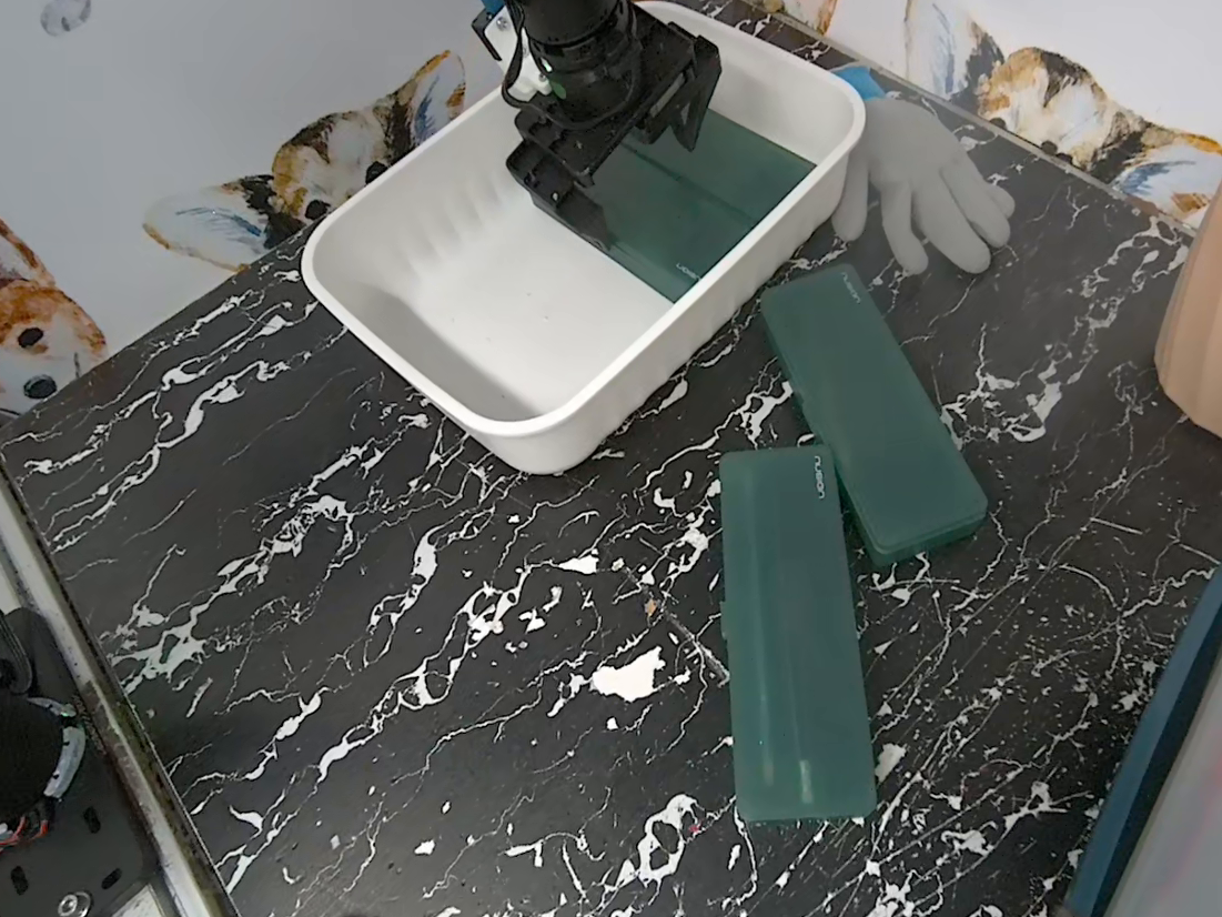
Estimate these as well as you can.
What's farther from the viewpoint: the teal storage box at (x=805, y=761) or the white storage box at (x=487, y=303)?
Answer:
The white storage box.
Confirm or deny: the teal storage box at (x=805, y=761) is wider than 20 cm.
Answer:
No.
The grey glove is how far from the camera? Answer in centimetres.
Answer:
54.9 cm.
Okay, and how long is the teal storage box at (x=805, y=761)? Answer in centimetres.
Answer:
19.3 cm.
